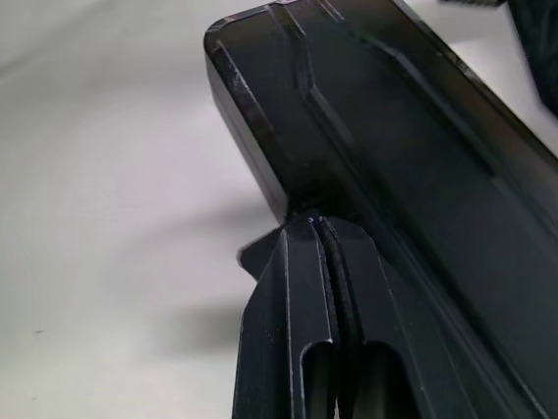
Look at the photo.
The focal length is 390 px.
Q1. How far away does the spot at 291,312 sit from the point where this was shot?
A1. About 6.3 centimeters.

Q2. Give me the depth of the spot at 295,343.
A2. About 5.8 centimeters.

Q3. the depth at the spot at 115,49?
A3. About 17.6 centimeters.

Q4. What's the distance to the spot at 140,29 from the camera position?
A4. About 18.2 centimeters.

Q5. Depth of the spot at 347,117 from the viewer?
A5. About 11.8 centimeters.

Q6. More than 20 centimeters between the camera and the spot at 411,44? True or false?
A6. False.

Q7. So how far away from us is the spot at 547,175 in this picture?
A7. About 11.5 centimeters.

